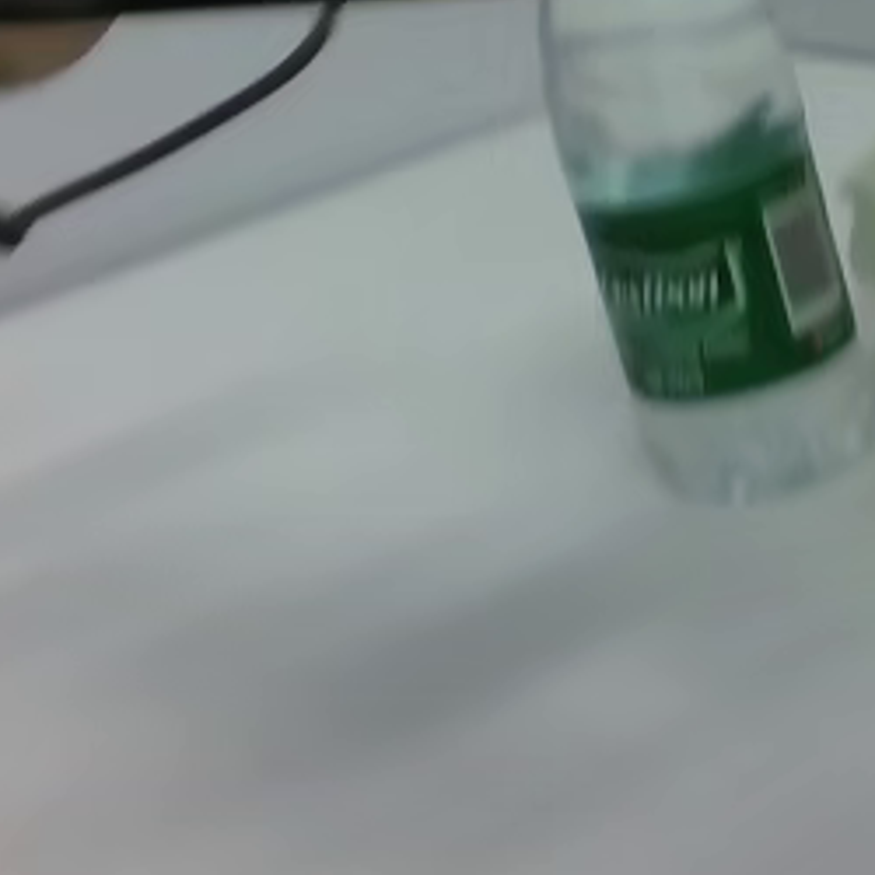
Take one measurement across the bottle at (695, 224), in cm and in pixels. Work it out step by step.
Actual size: about 5.6 cm
Edges: (592, 251), (819, 194)
Size in the image = sqrt((819 - 592)^2 + (251 - 194)^2) = 234 px
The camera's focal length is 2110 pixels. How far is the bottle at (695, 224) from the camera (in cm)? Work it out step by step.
Depth = focal length * actual size / size in the image = 2110 * 5.6 / 234 = 50.5 cm
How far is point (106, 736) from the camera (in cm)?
48.8
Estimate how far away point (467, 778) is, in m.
0.43
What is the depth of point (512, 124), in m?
0.97
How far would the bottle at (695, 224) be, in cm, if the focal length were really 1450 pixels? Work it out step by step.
Depth = focal length * actual size / size in the image = 1450 * 5.6 / 234 = 34.7 cm
